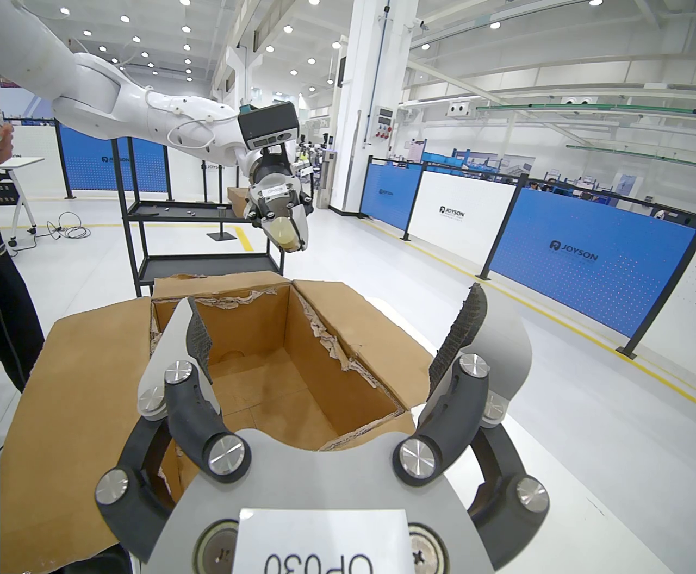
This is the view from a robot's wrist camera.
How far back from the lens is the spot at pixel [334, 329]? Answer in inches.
14.9 inches.
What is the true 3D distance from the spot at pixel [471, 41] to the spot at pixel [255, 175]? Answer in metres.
5.772 metres.
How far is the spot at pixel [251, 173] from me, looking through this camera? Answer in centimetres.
40.6 centimetres.
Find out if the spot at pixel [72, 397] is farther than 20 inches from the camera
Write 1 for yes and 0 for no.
0
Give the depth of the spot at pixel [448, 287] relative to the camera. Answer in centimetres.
256.4 centimetres.
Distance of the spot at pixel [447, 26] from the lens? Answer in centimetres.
381.9 centimetres.
